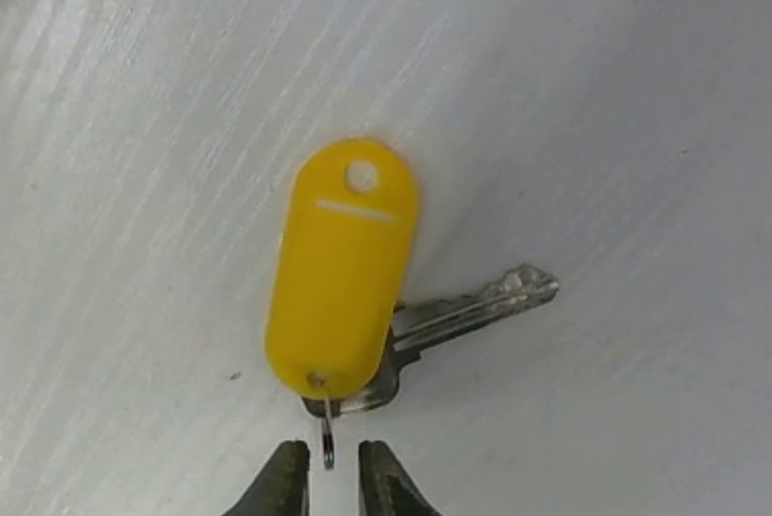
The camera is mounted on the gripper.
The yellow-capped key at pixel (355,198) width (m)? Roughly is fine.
0.02
